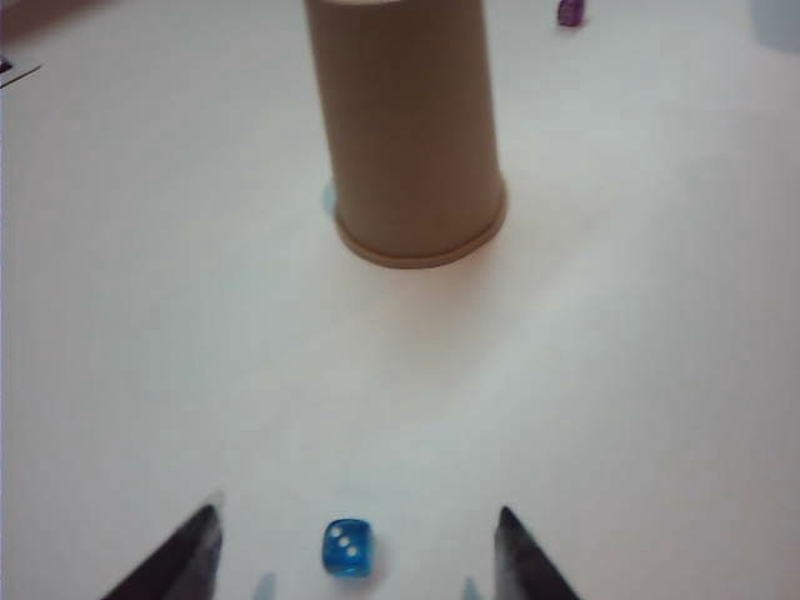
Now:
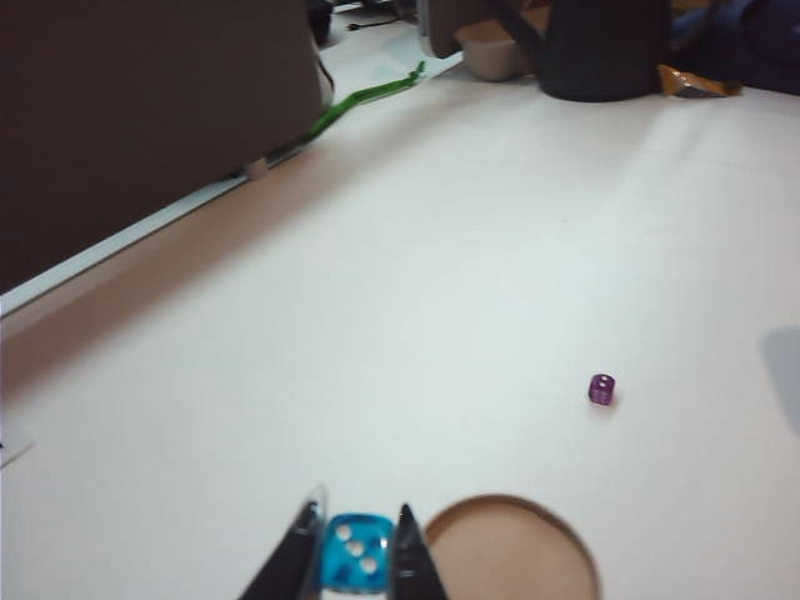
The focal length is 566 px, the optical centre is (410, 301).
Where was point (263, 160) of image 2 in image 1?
out of view
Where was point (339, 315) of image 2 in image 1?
out of view
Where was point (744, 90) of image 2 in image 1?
out of view
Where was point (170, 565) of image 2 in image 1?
[147, 133]
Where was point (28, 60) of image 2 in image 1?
out of view
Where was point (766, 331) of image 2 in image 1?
out of view
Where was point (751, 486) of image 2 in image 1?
[690, 78]
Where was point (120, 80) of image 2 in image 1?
out of view
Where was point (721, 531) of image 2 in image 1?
[648, 106]
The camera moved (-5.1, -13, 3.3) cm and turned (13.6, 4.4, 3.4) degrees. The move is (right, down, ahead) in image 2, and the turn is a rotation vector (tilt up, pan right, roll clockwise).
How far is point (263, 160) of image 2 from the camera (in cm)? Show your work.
Same point in image 1: out of view, so can't triangulate
Estimated depth ≈ 58.4 cm
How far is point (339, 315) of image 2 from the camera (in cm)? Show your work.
Same point in image 1: out of view, so can't triangulate
Estimated depth ≈ 39.2 cm
